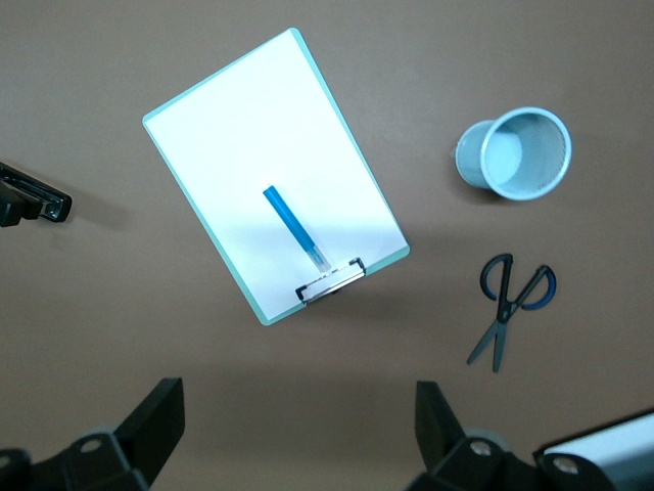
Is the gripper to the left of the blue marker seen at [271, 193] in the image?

No

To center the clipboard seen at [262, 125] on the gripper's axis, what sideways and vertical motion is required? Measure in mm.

69 left / 171 up

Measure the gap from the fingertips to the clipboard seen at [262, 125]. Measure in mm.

391

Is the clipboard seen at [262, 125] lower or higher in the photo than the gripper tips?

Higher

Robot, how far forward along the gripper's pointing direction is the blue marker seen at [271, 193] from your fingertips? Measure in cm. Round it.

34

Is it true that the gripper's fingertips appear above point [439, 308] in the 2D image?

No

